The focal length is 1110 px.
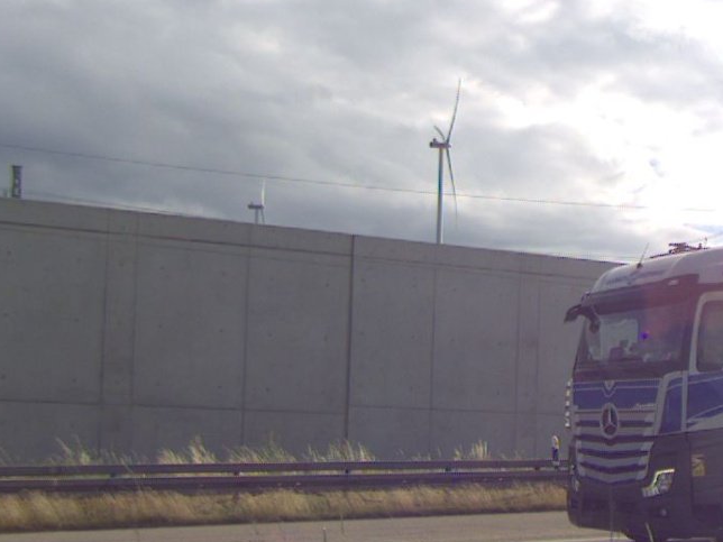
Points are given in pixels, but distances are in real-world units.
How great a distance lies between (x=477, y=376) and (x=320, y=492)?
8340 millimetres

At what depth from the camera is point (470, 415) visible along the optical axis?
27279mm

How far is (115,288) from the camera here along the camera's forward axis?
962 inches

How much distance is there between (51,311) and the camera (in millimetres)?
23922

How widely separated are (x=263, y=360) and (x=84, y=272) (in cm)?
415

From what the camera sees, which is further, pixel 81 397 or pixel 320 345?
pixel 320 345

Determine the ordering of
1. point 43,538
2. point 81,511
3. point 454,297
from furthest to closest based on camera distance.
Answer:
point 454,297, point 81,511, point 43,538

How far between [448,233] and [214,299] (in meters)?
6.10

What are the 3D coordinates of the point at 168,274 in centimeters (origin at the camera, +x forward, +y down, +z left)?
(2489, 12, 403)

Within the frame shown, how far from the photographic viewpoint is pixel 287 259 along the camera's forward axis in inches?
1022

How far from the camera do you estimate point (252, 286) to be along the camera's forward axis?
1006 inches

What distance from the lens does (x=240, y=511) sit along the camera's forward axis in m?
18.2

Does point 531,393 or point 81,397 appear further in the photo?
point 531,393

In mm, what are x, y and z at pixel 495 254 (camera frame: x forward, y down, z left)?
(28084, -415, -3438)

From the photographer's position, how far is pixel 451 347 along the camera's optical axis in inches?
1075

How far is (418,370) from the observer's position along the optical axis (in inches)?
1058

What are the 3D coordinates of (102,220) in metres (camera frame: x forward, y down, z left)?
(24.48, -0.95, 5.27)

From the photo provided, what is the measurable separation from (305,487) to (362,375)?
7242mm

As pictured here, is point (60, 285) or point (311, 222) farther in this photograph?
point (311, 222)

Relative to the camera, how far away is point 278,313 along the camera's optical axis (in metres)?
25.7

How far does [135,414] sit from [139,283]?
2670mm

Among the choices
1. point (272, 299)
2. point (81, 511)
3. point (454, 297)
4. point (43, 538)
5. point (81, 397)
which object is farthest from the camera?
point (454, 297)

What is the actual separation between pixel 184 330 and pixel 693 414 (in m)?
13.6
